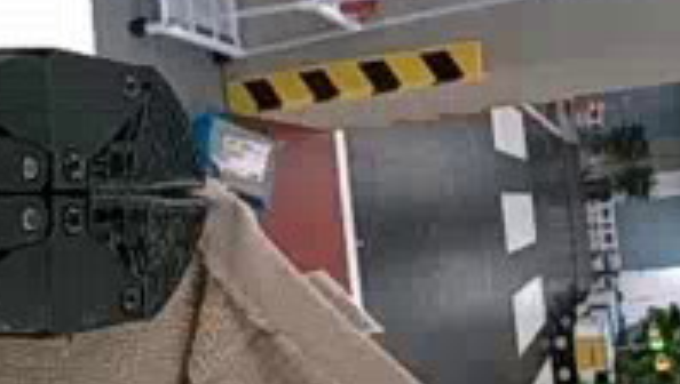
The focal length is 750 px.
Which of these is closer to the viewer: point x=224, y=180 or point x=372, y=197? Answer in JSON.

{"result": "point x=224, y=180"}

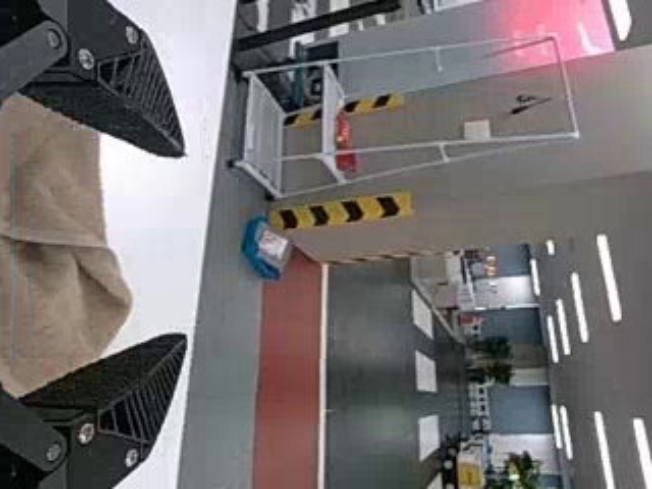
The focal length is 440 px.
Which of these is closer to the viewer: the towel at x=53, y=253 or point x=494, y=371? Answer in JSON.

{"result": "towel at x=53, y=253"}

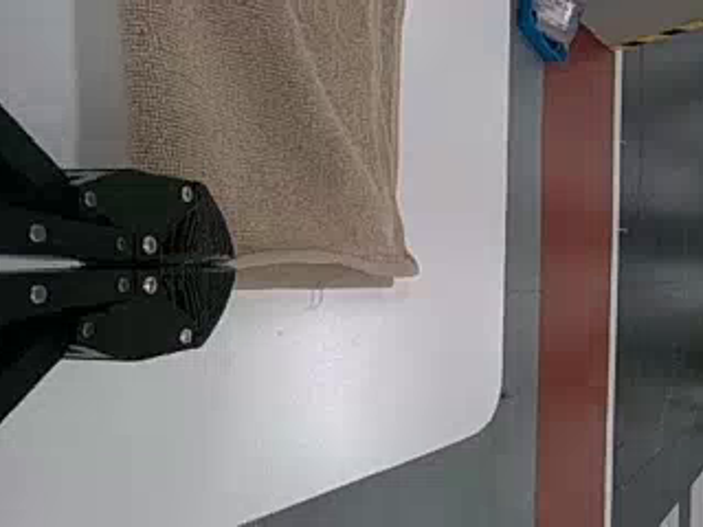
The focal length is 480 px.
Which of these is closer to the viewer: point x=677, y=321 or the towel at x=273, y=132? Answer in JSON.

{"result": "towel at x=273, y=132"}

